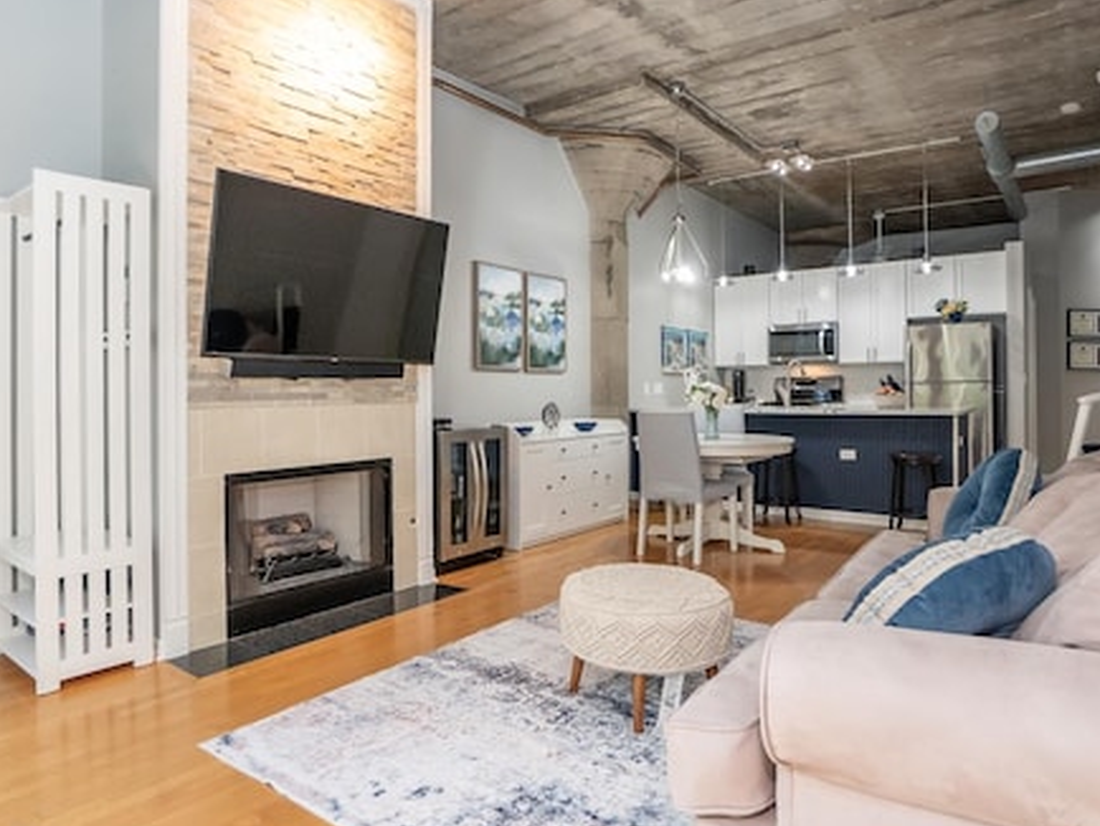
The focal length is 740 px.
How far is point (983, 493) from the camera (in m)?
2.488
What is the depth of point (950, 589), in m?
1.348
